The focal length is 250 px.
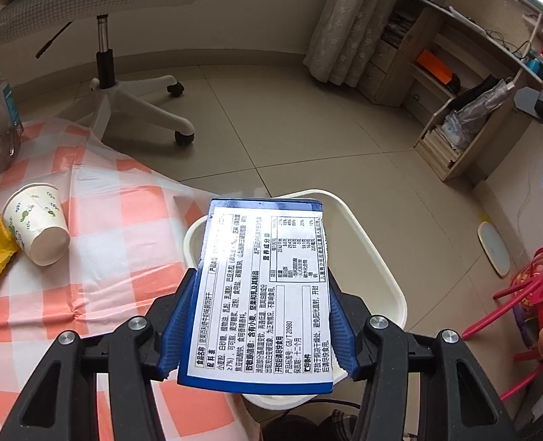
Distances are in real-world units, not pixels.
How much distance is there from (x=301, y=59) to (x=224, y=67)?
462 millimetres

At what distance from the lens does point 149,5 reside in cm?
29.5

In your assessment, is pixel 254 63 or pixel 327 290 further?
pixel 254 63

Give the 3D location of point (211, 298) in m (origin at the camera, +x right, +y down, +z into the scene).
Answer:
(-0.024, 0.031, 0.096)

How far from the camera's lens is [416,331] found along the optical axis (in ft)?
1.84

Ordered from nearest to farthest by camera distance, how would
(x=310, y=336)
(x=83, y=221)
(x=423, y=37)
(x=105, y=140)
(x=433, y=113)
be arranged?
(x=310, y=336)
(x=83, y=221)
(x=105, y=140)
(x=423, y=37)
(x=433, y=113)

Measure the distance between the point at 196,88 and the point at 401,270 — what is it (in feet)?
3.30

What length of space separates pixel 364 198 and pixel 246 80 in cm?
75.0

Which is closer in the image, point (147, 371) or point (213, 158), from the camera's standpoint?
point (147, 371)

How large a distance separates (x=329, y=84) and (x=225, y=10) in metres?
0.69

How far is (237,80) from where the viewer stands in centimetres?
102.8

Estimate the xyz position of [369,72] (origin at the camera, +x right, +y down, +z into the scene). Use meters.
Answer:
(0.561, -0.823, 1.179)

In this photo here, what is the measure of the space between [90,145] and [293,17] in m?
1.22

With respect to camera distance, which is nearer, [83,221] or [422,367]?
[422,367]

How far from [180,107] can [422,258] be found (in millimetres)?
979

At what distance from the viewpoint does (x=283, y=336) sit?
89 mm

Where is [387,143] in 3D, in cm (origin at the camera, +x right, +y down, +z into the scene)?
(53.3, -34.3, 103.7)

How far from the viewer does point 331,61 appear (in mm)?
1044

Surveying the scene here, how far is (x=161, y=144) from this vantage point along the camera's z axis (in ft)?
2.26

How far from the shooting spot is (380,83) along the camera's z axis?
3.810ft

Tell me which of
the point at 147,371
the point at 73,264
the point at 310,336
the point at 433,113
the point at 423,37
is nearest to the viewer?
the point at 147,371

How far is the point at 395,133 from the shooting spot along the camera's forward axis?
1.14 metres

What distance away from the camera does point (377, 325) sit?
7.6 cm
